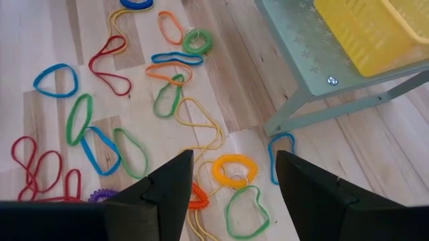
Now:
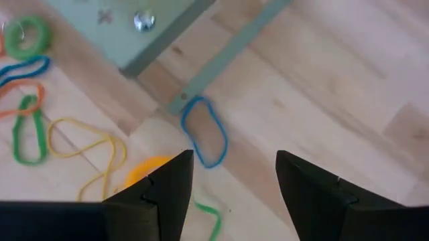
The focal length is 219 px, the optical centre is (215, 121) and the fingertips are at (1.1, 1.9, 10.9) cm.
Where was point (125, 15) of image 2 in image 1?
[324, 74]
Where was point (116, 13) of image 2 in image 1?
[320, 71]
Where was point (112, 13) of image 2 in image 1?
[318, 70]
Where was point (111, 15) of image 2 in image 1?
[317, 70]
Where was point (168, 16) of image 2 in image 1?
[344, 84]
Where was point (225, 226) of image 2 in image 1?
[268, 231]
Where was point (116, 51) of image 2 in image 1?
[314, 87]
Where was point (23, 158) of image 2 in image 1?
[156, 110]
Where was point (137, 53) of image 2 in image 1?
[324, 93]
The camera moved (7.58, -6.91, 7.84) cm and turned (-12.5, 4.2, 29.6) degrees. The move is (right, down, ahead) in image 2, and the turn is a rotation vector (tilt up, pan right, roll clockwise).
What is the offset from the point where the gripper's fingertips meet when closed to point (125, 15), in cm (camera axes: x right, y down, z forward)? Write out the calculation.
Match in image 1: (324, 74)
Lens distortion: small
Without the rotation = (324, 74) rotated by (12.5, -4.2, -29.6) degrees = (263, -24)
Parallax in x = 263 - 125 = 138 px
Pixels from centre = 263 - 215 = 48 px
Depth = (focal length · move right - pixels from centre · move ahead) / parallax = (219 · 7.58 - 48 · 7.84) / 138 = (1660.02 - 376.32) / 138 = 1283.7 / 138 = 9.3 cm
Right of the camera = (x - centre x) · depth / focal length = (125 - 215) · 9.3 / 219 = -3.8 cm
Down from the camera = (y - centre y) · depth / focal length = (15 - 121) · 9.3 / 219 = -4.5 cm
Offset = (right, down, depth) - fingertips = (-3.8, -4.5, 9.3) - (1.1, 1.9, 10.9) = (-4.9, -6.4, -1.6) cm
Between the fingers? no
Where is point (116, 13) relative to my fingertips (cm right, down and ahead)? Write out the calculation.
Match in image 1: (320, 71)
Lens distortion: small
Without the rotation = (320, 71) rotated by (12.5, -4.2, -29.6) degrees = (258, -25)
Parallax in x = 258 - 116 = 142 px
Pixels from centre = 258 - 215 = 43 px
Depth = (focal length · move right - pixels from centre · move ahead) / parallax = (219 · 7.58 - 43 · 7.84) / 142 = (1660.02 - 337.12) / 142 = 1322.9 / 142 = 9.3 cm
Right of the camera = (x - centre x) · depth / focal length = (116 - 215) · 9.3 / 219 = -4.2 cm
Down from the camera = (y - centre y) · depth / focal length = (13 - 121) · 9.3 / 219 = -4.6 cm
Offset = (right, down, depth) - fingertips = (-4.2, -4.6, 9.3) - (1.1, 1.9, 10.9) = (-5.3, -6.5, -1.6) cm
Between the fingers? no
